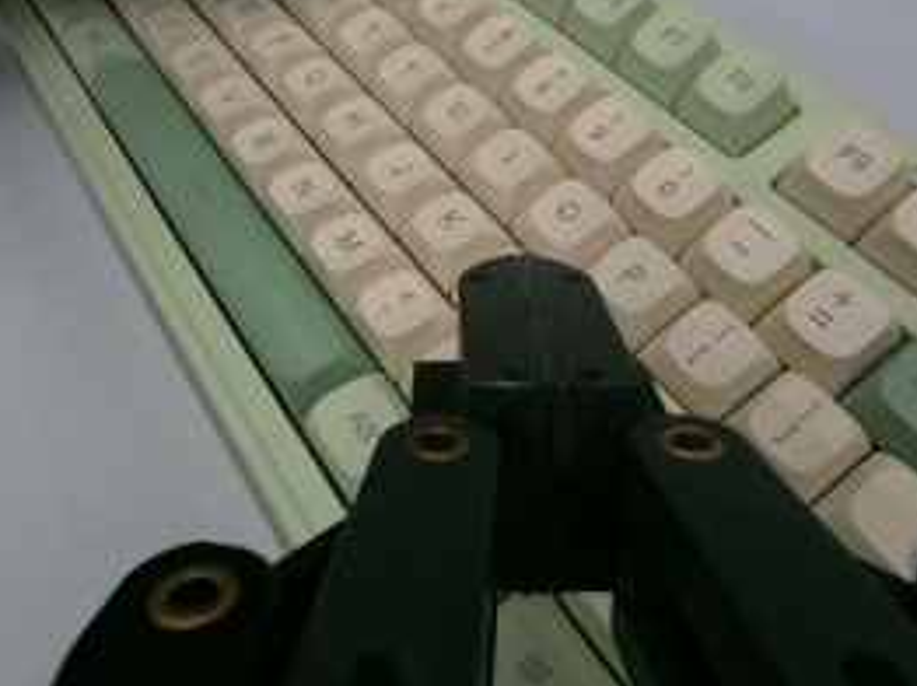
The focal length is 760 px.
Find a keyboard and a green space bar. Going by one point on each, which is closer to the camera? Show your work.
Keyboard: at (442, 106), depth: about 17.0 cm
Green space bar: at (299, 337), depth: about 14.5 cm
Compare the depths: 14.5 < 17.0
Answer: green space bar
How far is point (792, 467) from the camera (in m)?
0.117
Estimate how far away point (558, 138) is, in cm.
16.3
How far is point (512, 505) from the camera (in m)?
0.075
